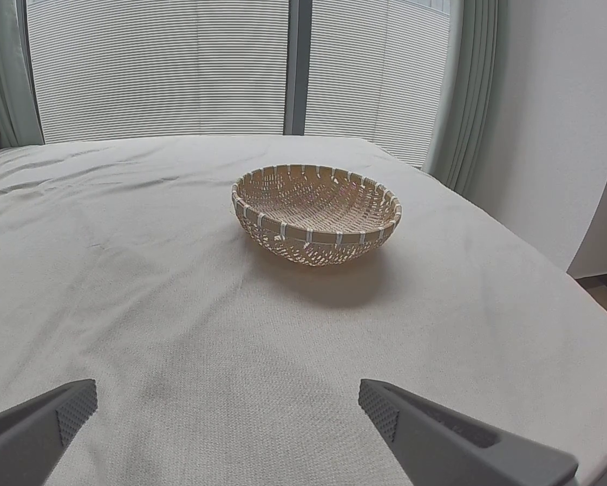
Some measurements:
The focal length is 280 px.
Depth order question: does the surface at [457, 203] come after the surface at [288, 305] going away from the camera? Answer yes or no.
Yes.
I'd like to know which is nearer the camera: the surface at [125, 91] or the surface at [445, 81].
The surface at [125, 91].
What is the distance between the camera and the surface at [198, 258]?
Approx. 39.7 cm.
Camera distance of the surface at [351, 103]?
Approx. 143.3 cm.
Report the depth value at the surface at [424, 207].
Approx. 70.4 cm.
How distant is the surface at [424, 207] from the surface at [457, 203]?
Approx. 14.9 cm.
